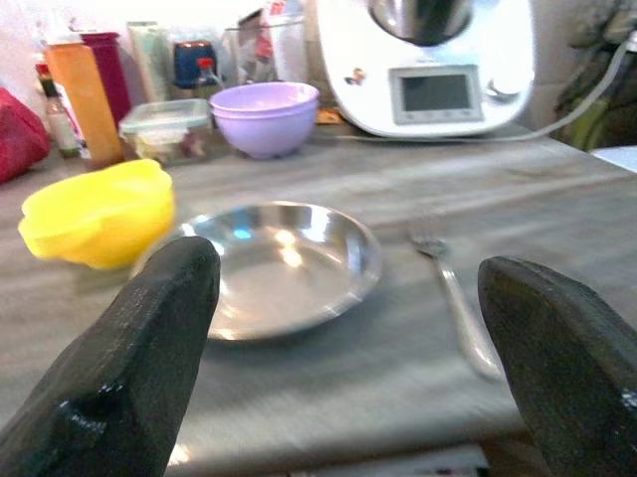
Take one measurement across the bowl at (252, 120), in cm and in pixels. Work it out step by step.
True span ≈ 12.4 cm
Endpoints: (216, 120), (314, 120)
Apparent span = 314 - 216 = 98 px
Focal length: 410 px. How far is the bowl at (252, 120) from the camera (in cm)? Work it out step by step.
Distance = focal length * true span / apparent span = 410 * 12.4 / 98 = 51.9 cm
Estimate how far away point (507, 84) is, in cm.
53.2
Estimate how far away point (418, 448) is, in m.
0.200
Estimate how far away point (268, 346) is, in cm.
24.6
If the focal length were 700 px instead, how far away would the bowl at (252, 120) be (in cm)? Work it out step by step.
Distance = focal length * true span / apparent span = 700 * 12.4 / 98 = 88.6 cm
